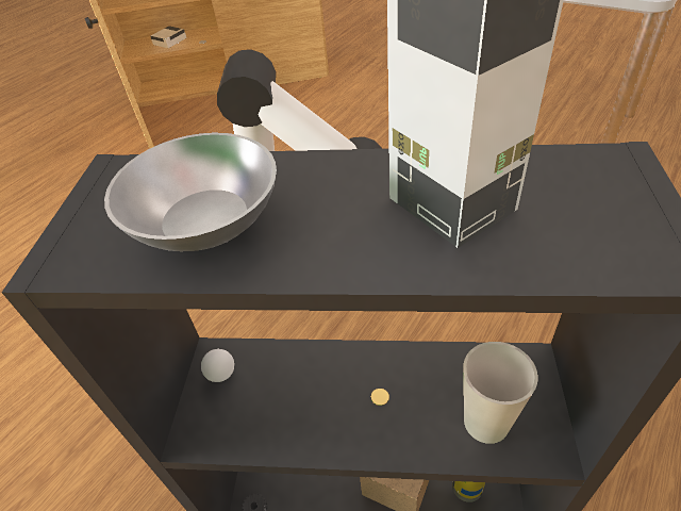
Operator: Need the camera-distance difference: the surface at (508, 324) minus the cup at (499, 382).
Robot: 47.9 centimetres.
Operator: Depth reading at the ball at (217, 365)?
Robot: 61.2 centimetres.
Operator: Which has the larger distance to the camera, the surface at (334, 498) or the bowl at (192, 191)?
Robot: The surface at (334, 498).
